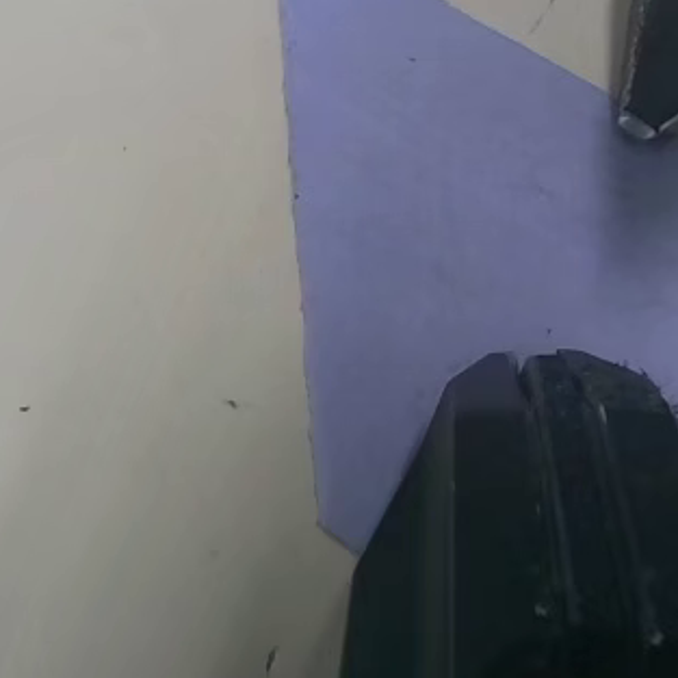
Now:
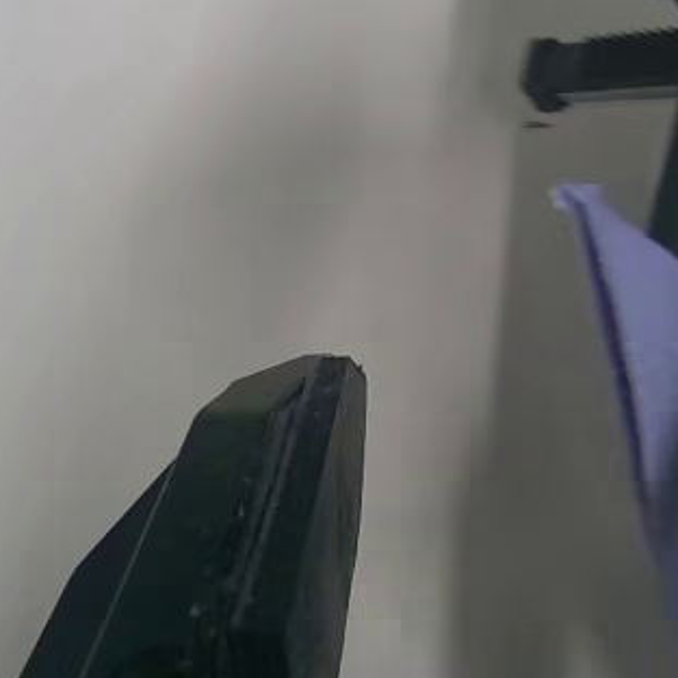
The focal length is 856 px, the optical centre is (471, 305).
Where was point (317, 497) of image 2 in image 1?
on the gripper
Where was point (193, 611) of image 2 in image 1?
on the gripper
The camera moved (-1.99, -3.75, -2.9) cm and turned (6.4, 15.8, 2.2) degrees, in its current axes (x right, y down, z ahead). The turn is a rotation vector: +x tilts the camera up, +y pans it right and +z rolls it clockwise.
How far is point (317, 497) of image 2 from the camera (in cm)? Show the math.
In image 1: it moves with the camera, so can't triangulate
Depth ≈ 6.7 cm
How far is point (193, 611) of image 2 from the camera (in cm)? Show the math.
In image 1: it moves with the camera, so can't triangulate
Depth ≈ 5.6 cm
